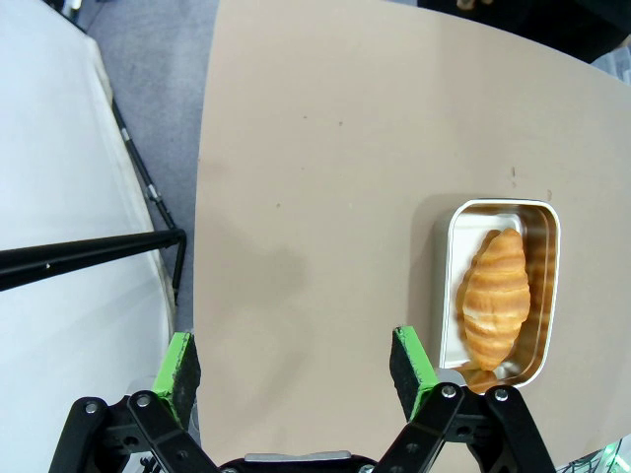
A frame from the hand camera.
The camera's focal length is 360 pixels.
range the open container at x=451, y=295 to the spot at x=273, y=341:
18.4 centimeters
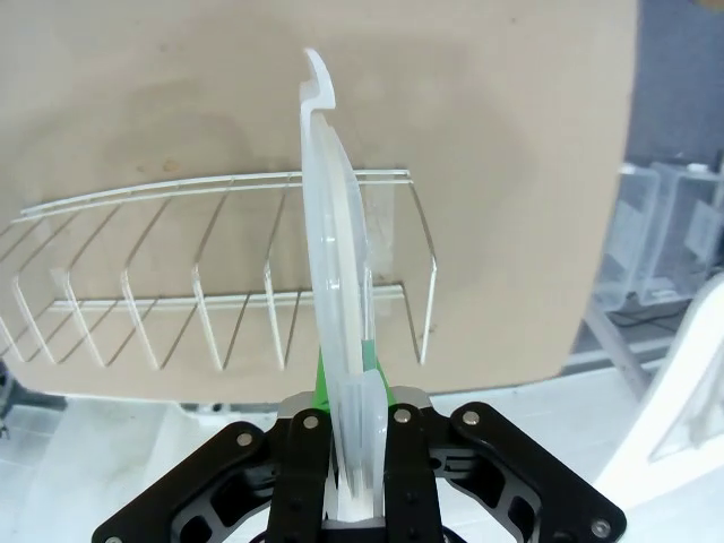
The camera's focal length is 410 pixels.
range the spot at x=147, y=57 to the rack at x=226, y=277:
16.2 centimeters
